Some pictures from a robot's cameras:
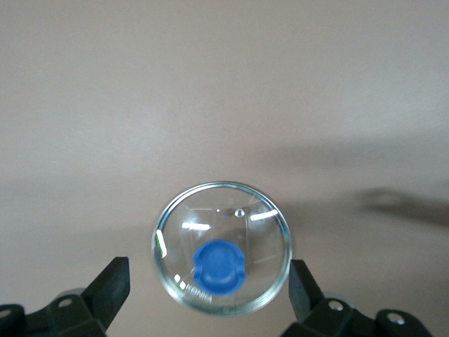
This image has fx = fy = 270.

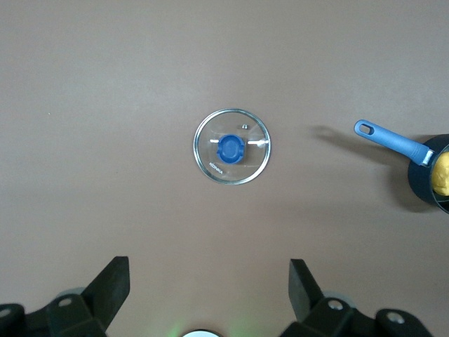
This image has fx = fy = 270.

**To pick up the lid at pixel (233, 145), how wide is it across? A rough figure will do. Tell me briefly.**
The real-world width of the lid at pixel (233, 145) is close to 7 inches.

